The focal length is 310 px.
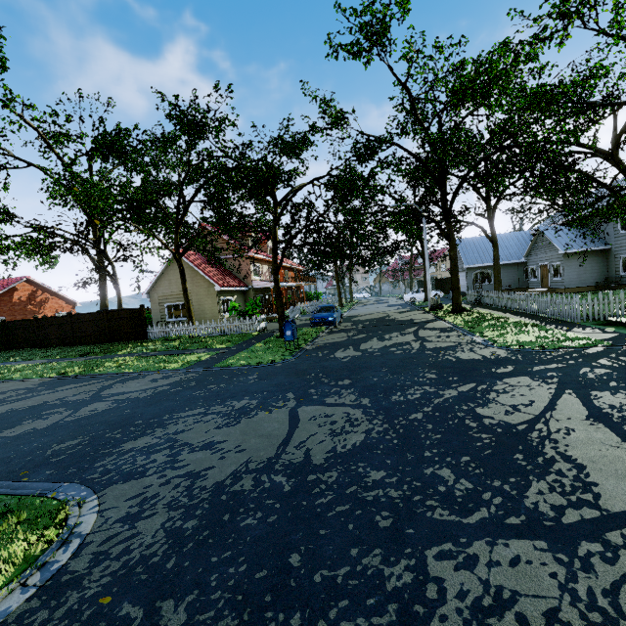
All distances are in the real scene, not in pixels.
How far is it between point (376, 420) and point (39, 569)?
15.0ft

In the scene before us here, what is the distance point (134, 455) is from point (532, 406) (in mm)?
6844

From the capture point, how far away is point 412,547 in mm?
2818

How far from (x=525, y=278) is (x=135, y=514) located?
38.6 m

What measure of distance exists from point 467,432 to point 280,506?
119 inches

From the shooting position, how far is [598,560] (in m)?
2.51

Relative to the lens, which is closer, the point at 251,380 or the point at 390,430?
the point at 390,430

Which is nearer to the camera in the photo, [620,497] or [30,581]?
[30,581]

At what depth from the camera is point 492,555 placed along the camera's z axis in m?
2.66

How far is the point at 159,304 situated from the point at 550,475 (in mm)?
26642

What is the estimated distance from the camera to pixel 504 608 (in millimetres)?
2223

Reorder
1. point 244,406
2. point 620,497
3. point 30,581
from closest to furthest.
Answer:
1. point 30,581
2. point 620,497
3. point 244,406

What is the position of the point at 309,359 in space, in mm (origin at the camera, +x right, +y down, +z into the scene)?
(-123, 1673, 11273)

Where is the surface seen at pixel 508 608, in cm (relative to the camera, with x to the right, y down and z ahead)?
(138, 210, 222)

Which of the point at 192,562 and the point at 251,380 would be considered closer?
the point at 192,562

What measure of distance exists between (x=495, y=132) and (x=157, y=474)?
93.7 feet

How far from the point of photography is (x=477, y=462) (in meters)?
4.01

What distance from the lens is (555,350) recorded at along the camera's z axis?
9023 mm

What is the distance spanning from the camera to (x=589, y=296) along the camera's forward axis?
12.6m

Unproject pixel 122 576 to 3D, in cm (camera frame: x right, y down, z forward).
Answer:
(-172, 238, 282)

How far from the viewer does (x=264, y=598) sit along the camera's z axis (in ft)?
8.14

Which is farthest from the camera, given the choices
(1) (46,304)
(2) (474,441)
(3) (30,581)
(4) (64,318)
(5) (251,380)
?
(1) (46,304)

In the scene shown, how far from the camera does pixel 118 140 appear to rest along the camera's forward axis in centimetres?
2991
